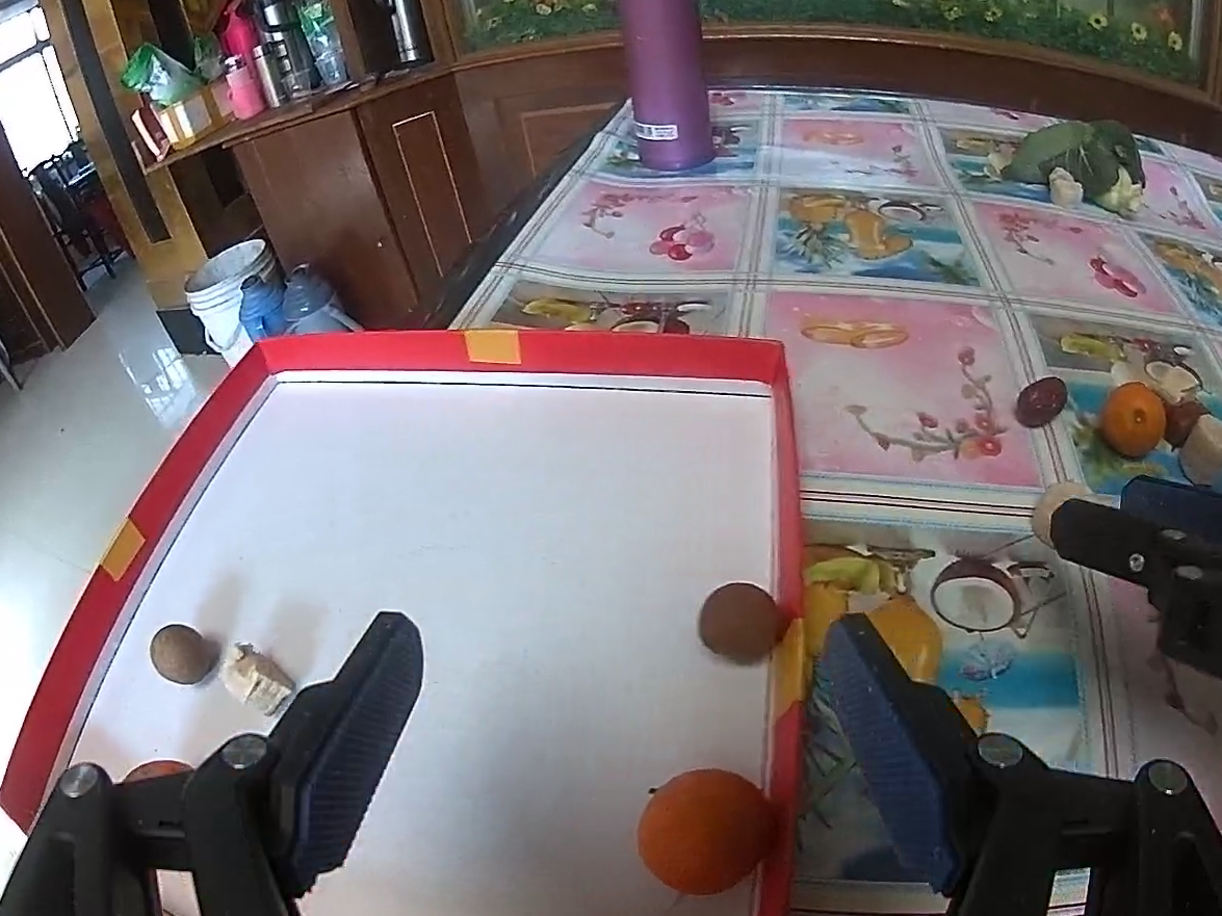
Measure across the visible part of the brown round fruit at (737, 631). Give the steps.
Actual span ~ 2.4 cm
Opposite edges: (723, 661), (760, 587)
Span in the image = sqrt((760 - 723)**2 + (661 - 587)**2) = 83 px
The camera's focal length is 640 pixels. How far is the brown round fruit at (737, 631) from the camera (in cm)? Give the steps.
Depth = focal length * actual span / span in the image = 640 * 2.4 / 83 = 18.5 cm
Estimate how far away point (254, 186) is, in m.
1.361
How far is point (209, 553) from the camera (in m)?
0.229
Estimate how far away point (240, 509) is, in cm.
24.5
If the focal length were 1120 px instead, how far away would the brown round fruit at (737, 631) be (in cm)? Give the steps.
Depth = focal length * actual span / span in the image = 1120 * 2.4 / 83 = 32.4 cm
